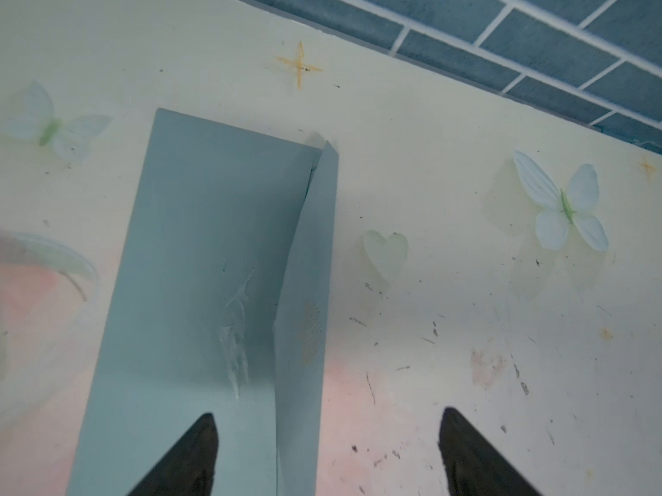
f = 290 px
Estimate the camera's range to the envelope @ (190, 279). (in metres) ~0.156 metres
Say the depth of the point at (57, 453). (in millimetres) ~123 millimetres
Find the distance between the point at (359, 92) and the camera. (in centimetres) ~22.2 centimetres
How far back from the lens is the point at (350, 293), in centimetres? ~18.3 centimetres
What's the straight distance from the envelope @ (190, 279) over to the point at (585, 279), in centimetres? ~30.9 centimetres
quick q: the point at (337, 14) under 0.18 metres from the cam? nope
